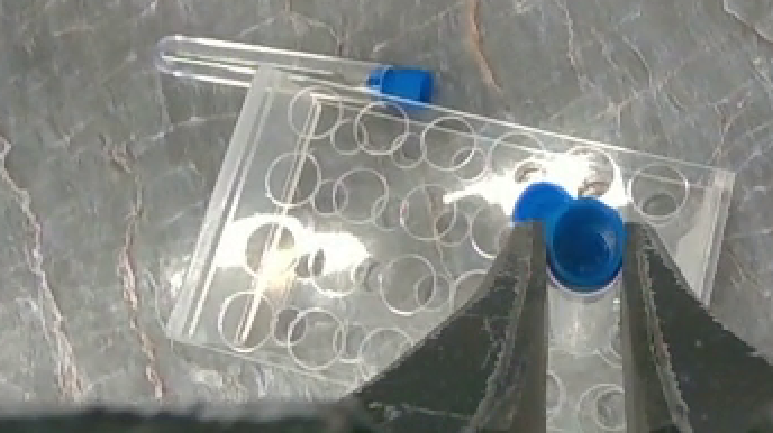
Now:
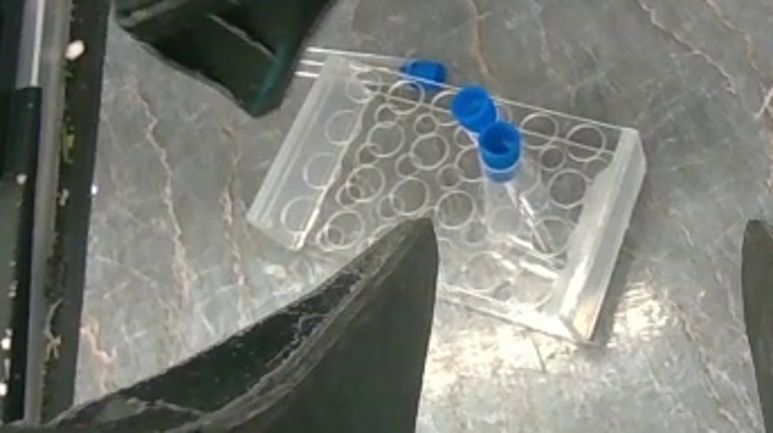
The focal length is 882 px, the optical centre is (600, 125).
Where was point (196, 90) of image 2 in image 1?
[66, 99]
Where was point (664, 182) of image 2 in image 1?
[753, 251]
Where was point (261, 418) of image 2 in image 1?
on the gripper
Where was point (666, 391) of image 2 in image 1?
out of view
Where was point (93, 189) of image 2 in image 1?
out of view
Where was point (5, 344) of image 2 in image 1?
out of view
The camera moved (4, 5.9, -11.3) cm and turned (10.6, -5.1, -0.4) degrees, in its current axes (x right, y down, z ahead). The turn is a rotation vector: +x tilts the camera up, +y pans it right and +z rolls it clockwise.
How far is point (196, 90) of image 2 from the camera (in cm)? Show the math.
In image 1: (66, 99)
Lens distortion: small
Without the rotation = (66, 99) rotated by (-10.6, 5.1, 0.4) degrees = (163, 257)
Parallax in y = 257 - 90 = 167 px
Pixels from centre = 257 - 125 = 132 px
Depth = (focal length · move down - pixels from centre · move ahead) / parallax = (882 · 5.9 - 132 · (-11.3)) / 167 = (5203.8 - (-1491.6)) / 167 = 6695.4 / 167 = 40.1 cm
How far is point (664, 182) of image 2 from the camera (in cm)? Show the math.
In image 1: (753, 251)
Lens distortion: small
Without the rotation = (753, 251) rotated by (-10.6, 5.1, 0.4) degrees = (843, 430)
Parallax in y = 430 - 182 = 248 px
Pixels from centre = 430 - 125 = 305 px
Depth = (focal length · move down - pixels from centre · move ahead) / parallax = (882 · 5.9 - 305 · (-11.3)) / 248 = (5203.8 - (-3446.5)) / 248 = 8650.3 / 248 = 34.9 cm
